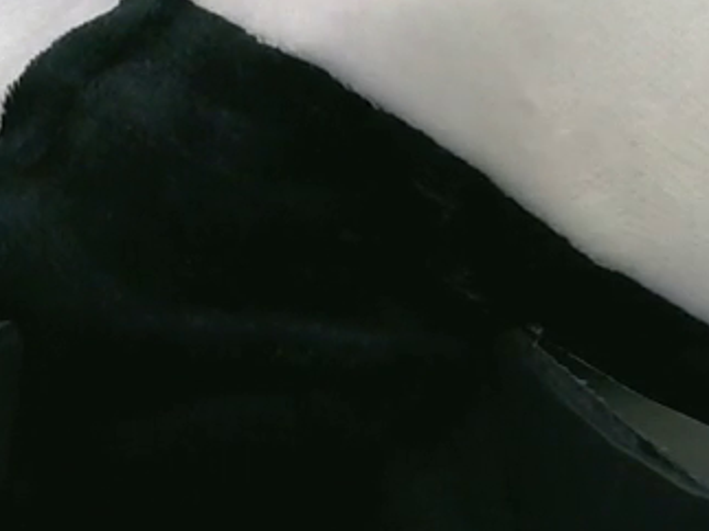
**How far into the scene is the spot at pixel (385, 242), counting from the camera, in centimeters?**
Around 19.6 cm.

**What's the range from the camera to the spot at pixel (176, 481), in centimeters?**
Around 18.4 cm.

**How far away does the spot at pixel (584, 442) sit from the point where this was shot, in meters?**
Around 0.111 m.

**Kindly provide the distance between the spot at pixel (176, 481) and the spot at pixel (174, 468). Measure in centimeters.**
Around 0.3 cm.

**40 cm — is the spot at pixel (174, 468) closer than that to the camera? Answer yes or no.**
Yes.

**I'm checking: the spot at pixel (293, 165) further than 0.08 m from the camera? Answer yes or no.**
Yes.

